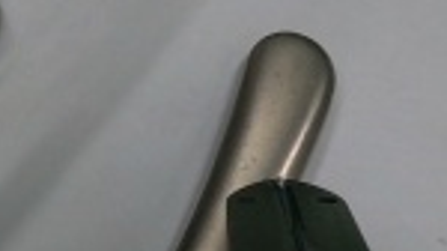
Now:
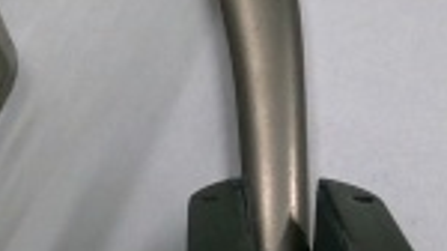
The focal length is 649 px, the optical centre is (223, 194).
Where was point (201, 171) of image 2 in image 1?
[149, 150]
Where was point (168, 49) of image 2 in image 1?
[146, 31]
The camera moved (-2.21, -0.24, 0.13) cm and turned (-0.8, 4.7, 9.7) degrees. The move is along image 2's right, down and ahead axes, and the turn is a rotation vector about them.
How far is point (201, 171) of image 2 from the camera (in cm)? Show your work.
Same point in image 1: (149, 150)
Lens distortion: small
With the camera's turn undone = (149, 150) rotated by (0.8, -4.7, -9.7) degrees = (87, 158)
Parallax in x = 87 - 201 = -114 px
Pixels from centre = 87 - 223 = -136 px
Depth = (focal length × move right - pixels from centre × move ahead) / parallax = (649 × (-2.21) - (-136) × 0.13) / (-114) = (-1434.29 - (-17.68)) / (-114) = -1416.61 / (-114) = 12.4 cm
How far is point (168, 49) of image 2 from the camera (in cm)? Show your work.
Same point in image 1: (146, 31)
Lens distortion: small
With the camera's turn undone = (146, 31) rotated by (0.8, -4.7, -9.7) degrees = (63, 39)
Parallax in x = 63 - 168 = -105 px
Pixels from centre = 63 - 223 = -160 px
Depth = (focal length × move right - pixels from centre × move ahead) / parallax = (649 × (-2.21) - (-160) × 0.13) / (-105) = (-1434.29 - (-20.8)) / (-105) = -1413.49 / (-105) = 13.5 cm
